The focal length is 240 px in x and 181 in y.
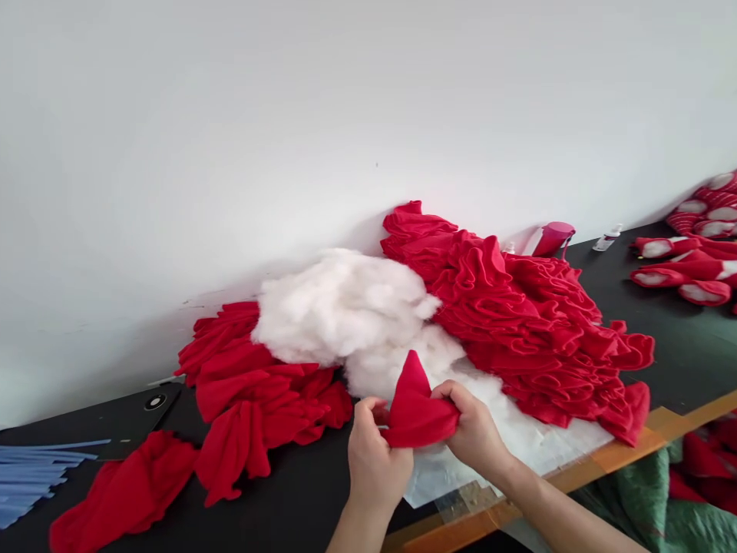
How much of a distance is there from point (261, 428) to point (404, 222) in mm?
574

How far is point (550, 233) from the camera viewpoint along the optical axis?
740 mm

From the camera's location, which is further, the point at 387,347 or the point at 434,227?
the point at 434,227

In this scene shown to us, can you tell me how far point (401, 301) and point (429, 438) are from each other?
23.9 centimetres

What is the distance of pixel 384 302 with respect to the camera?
417 millimetres

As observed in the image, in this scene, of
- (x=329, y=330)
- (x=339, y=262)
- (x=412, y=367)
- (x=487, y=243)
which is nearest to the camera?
(x=412, y=367)

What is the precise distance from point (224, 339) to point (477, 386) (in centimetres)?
53.2

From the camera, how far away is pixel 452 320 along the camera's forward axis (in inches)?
17.25

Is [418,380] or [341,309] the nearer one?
[418,380]

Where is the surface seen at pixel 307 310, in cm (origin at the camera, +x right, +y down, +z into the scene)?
(-10.8, 8.1, 43.1)

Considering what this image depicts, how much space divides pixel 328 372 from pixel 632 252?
115.6cm

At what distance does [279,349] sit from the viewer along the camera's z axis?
1.554 ft

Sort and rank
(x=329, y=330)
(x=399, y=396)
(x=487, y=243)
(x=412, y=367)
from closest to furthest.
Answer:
(x=399, y=396) < (x=412, y=367) < (x=487, y=243) < (x=329, y=330)

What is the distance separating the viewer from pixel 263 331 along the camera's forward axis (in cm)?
46.5

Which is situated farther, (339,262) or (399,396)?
(339,262)

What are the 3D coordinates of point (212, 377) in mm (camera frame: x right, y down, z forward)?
(-337, 291, 518)

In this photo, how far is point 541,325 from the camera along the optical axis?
0.367 metres

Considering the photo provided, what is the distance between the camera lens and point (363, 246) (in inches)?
23.12

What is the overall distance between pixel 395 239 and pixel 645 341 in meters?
0.488

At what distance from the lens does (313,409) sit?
16.29 inches

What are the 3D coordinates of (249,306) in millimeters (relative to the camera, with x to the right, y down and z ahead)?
(-296, 100, 600)

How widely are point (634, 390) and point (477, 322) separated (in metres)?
0.403

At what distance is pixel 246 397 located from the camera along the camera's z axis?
45.7 centimetres
